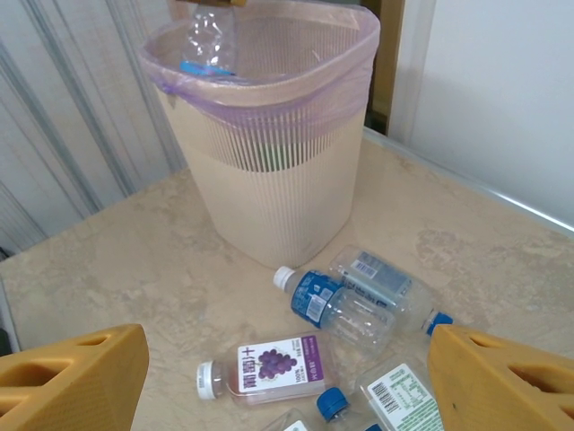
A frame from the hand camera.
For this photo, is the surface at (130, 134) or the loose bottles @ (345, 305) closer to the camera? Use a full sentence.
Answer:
Looking at the surface at (130, 134) and the loose bottles @ (345, 305), the camera sits closer to the loose bottles @ (345, 305).
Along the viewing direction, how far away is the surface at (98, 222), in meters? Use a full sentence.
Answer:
In this image, the depth of the surface at (98, 222) is roughly 0.658 m.
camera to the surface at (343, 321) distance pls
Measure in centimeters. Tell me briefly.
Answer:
The surface at (343, 321) sits 41.8 cm from the camera.
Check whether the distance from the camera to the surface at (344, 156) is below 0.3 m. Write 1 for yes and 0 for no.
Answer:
0
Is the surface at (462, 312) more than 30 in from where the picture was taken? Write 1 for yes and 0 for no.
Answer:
0
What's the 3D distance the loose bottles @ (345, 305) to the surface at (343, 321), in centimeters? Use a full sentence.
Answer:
The vector from the loose bottles @ (345, 305) to the surface at (343, 321) has a length of 1.9 cm.
